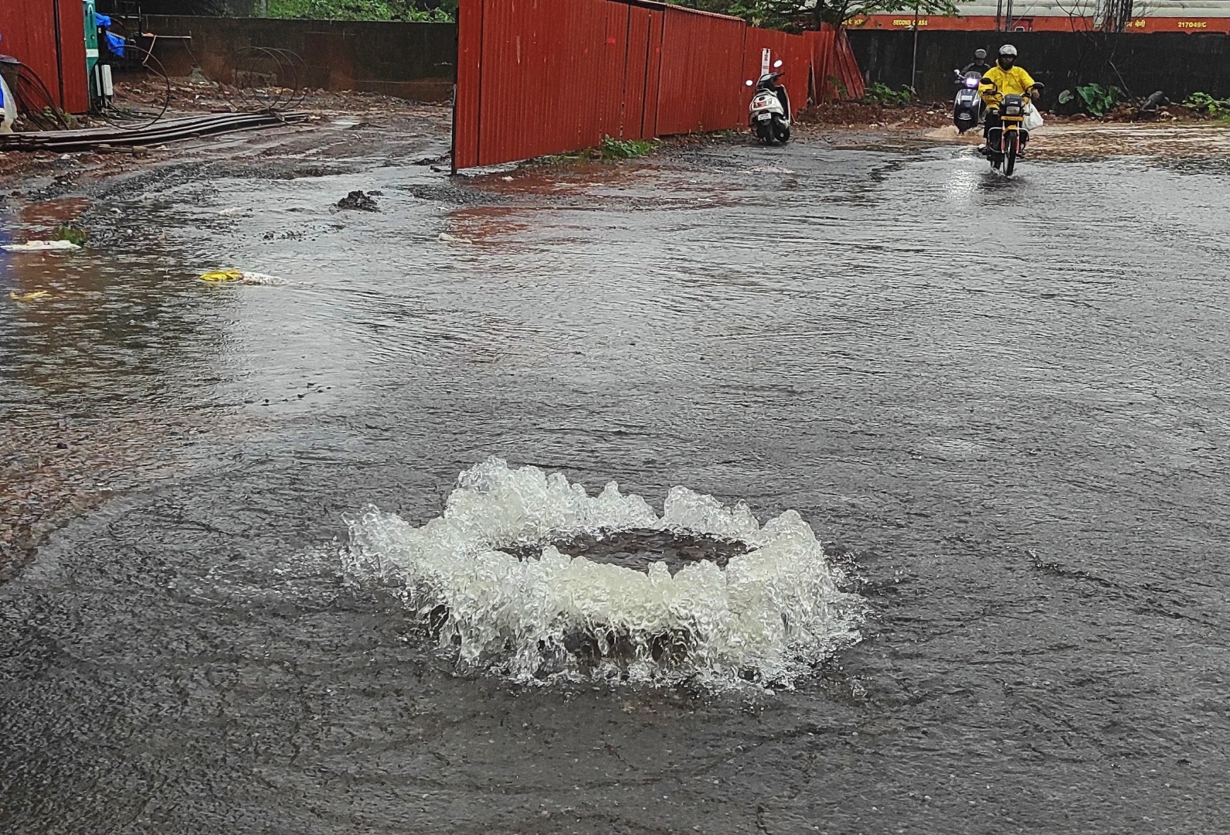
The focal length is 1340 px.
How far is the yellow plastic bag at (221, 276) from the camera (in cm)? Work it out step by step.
Opposite edges: (199, 277), (243, 275)
Actual span: about 25.2 cm
Span in the image = sqrt((243 - 199)^2 + (277 - 275)^2) = 44 px
Depth = focal length * actual span / span in the image = 1340 * 25.2 / 44 = 767.5 cm
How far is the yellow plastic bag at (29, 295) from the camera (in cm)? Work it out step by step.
Opposite edges: (10, 297), (53, 294)
Actual span: about 21.7 cm
Span in the image = sqrt((53 - 10)^2 + (297 - 294)^2) = 43 px
Depth = focal length * actual span / span in the image = 1340 * 21.7 / 43 = 676.2 cm
